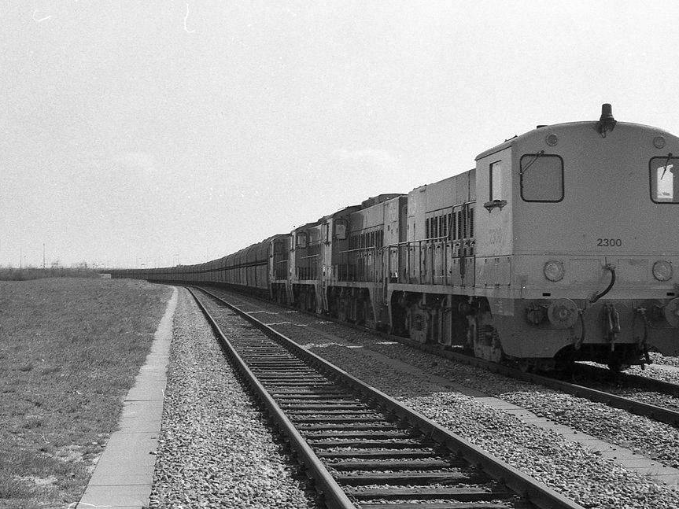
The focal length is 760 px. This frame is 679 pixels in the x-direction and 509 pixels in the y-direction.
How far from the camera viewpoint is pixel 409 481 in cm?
577

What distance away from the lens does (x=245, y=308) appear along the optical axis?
33.7 meters

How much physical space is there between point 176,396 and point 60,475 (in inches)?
160

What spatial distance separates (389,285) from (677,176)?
789 centimetres

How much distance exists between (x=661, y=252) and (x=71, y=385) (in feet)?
28.3

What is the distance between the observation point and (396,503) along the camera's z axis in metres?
5.27

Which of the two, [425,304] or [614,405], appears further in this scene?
[425,304]

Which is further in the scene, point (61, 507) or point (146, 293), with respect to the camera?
point (146, 293)

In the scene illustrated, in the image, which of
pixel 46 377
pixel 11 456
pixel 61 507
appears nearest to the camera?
pixel 61 507

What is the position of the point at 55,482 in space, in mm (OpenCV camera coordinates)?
(-2166, 1741, 5849)

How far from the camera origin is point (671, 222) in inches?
433

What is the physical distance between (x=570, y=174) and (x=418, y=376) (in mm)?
3879

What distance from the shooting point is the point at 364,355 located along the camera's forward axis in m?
14.9

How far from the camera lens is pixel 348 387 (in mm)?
10625

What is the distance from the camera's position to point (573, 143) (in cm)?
1099

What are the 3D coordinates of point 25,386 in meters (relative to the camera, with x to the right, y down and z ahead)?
(-4.31, 1.82, 10.54)

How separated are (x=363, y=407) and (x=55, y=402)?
377cm

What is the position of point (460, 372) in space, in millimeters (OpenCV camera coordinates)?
(1955, 1904, 12215)

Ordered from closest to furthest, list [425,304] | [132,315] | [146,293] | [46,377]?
[46,377]
[425,304]
[132,315]
[146,293]

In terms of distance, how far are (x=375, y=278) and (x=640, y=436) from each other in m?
12.6

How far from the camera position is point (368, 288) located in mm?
19988

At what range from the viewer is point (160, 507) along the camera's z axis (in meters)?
5.23

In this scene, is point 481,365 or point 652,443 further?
point 481,365
